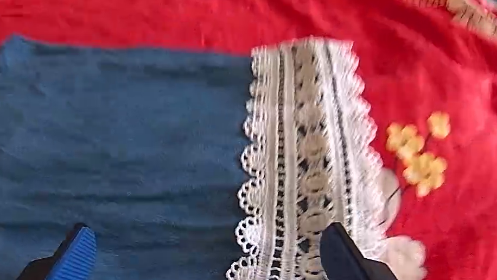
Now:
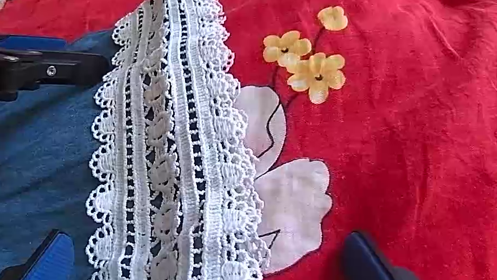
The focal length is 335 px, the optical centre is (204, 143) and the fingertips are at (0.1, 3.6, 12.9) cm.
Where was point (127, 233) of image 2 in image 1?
[272, 268]
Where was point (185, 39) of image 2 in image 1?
[338, 106]
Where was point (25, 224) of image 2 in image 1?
[145, 232]
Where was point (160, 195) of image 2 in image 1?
[308, 241]
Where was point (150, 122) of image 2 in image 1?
[303, 172]
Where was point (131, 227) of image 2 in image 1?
[277, 263]
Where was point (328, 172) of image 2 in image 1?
[423, 251]
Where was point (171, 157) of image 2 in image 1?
[327, 214]
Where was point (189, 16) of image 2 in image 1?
[339, 84]
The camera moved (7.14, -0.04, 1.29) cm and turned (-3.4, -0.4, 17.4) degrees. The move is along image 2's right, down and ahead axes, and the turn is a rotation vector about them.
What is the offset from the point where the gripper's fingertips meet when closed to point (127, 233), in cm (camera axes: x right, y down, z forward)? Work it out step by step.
Match in image 1: (272, 268)
Lens distortion: small
With the camera's turn undone = (272, 268) rotated by (3.4, 0.4, -17.4) degrees = (304, 221)
Disparity in x = 304 - 127 = 177 px
Pixels from centre = 304 - 204 = 100 px
Depth = (focal length * move right - pixels from centre * move ahead) / disparity = (335 * 7.14 - 100 * 1.29) / 177 = (2391.9 - 129) / 177 = 2262.9 / 177 = 12.8 cm
Right of the camera ≈ -3.1 cm
Down from the camera ≈ 3.6 cm
From the fingertips = (right, down, depth) - fingertips = (-3.1, 3.6, 12.8) - (0.1, 3.6, 12.9) = (-3.2, 0.0, -0.1) cm
Would closing now pinch that exact spot? maybe
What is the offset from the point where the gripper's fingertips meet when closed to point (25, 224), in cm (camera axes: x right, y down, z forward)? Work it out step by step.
Match in image 1: (145, 232)
Lens distortion: too large to triangulate
Depth by eye ≈ 13.5 cm
Right of the camera ≈ -8.2 cm
Down from the camera ≈ 3.7 cm
From the fingertips = (right, down, depth) - fingertips = (-8.2, 3.7, 13.5) - (0.1, 3.6, 12.9) = (-8.3, 0.1, 0.6) cm
Would closing now pinch that exact spot? no
